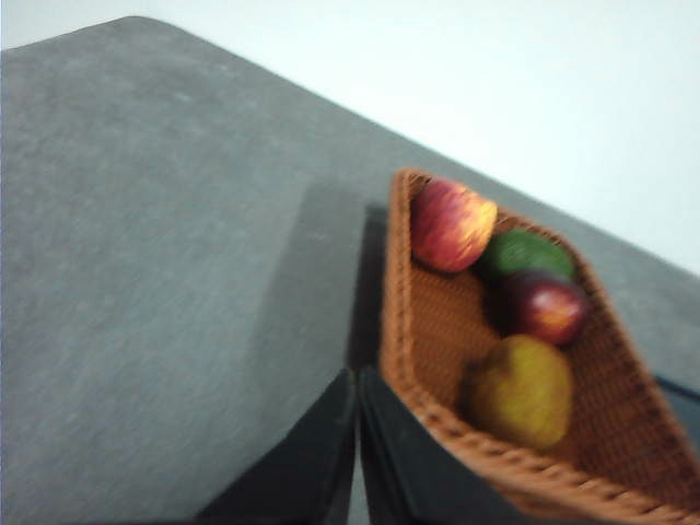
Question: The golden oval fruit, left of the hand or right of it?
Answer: right

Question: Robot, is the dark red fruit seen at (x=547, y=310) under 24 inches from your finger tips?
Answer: yep

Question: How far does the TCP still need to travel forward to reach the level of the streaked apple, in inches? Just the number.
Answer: 10.5

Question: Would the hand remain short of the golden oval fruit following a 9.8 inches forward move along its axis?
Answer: nope

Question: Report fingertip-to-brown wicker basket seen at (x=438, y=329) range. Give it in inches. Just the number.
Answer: 9.6

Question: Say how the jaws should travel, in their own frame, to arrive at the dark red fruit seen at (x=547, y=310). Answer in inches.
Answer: right: 5.3, down: 3.4, forward: 8.6

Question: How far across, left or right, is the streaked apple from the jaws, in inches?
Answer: right: 2.8

